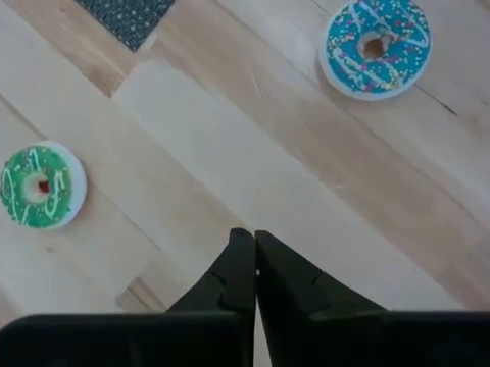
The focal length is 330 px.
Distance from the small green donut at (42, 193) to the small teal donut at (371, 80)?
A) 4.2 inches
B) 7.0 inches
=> B
